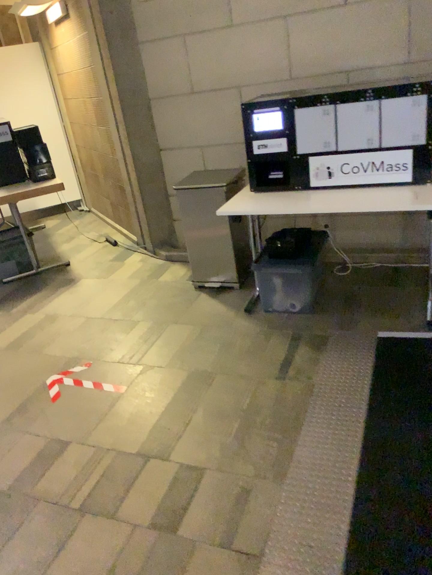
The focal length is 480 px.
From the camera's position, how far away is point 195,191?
10.5 feet

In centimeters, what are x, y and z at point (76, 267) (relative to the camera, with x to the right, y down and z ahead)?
(-123, -12, 424)

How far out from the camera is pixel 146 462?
1995 millimetres

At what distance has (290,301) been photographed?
9.52ft

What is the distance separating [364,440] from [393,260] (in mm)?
1791

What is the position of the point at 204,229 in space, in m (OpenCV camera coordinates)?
(-0.07, -0.36, 3.28)

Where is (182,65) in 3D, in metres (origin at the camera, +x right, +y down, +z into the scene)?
(-0.25, -1.63, 3.59)

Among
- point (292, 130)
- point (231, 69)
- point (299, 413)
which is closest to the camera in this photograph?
point (299, 413)

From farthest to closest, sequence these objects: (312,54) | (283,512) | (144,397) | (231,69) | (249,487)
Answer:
(231,69), (312,54), (144,397), (249,487), (283,512)

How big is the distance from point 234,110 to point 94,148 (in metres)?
1.89

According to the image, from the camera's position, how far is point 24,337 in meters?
3.18

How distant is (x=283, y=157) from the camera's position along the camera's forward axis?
2.75 meters

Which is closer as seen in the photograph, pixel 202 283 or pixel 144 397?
pixel 144 397

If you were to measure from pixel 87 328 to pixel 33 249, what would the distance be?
6.15ft

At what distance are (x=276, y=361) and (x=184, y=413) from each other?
58 cm

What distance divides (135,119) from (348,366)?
2644 mm

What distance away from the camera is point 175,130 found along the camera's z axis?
384 centimetres

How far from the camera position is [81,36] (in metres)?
4.04

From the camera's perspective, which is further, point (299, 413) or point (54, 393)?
point (54, 393)

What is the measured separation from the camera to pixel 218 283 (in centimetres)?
343

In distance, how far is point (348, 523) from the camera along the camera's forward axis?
1584 millimetres

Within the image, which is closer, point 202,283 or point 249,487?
point 249,487

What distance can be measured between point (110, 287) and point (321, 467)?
235 centimetres
